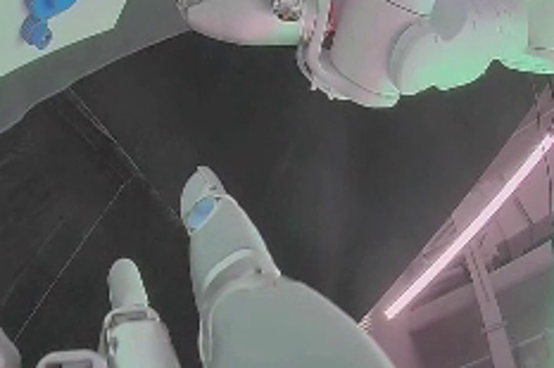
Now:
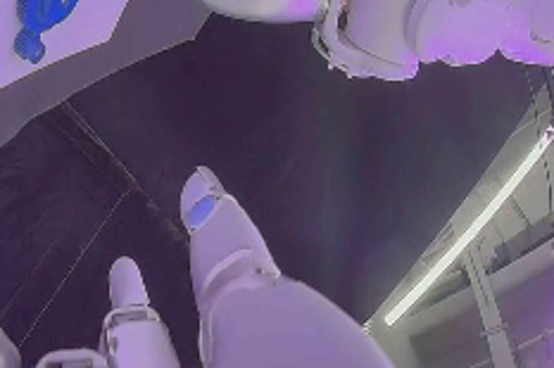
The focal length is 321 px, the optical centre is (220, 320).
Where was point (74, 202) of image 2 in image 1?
[77, 189]
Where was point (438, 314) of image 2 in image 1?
[439, 309]
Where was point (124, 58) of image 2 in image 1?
[128, 46]
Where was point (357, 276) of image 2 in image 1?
[357, 272]
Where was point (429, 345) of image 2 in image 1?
[428, 340]
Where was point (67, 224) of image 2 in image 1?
[70, 210]
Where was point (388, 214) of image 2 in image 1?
[390, 208]
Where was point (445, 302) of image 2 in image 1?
[446, 298]
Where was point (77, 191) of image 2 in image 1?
[79, 177]
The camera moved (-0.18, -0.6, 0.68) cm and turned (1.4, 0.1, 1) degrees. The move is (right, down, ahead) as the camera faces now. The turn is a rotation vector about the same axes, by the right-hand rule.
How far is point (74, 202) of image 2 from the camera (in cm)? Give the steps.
Same point in image 1: (77, 189)
Lens distortion: too large to triangulate
Depth by eye ≈ 74.7 cm
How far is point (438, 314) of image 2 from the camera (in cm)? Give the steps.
Same point in image 1: (439, 309)
Lens distortion: too large to triangulate
Depth by eye ≈ 257.5 cm
